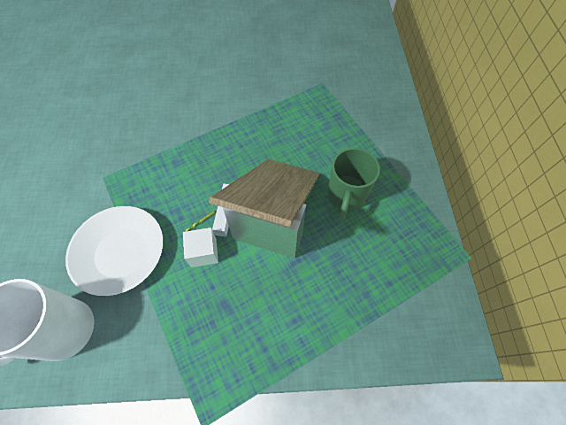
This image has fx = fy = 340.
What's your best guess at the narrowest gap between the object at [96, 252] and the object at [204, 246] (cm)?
3.5 centimeters.
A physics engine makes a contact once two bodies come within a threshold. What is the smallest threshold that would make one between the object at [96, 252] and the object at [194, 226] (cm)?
3.6 centimeters.
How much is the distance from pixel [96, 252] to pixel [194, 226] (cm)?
15.2 centimeters.
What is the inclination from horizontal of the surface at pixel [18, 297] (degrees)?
90 degrees.
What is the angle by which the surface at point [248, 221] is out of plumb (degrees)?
0 degrees.
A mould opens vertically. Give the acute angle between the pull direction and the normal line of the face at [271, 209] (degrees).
43 degrees.
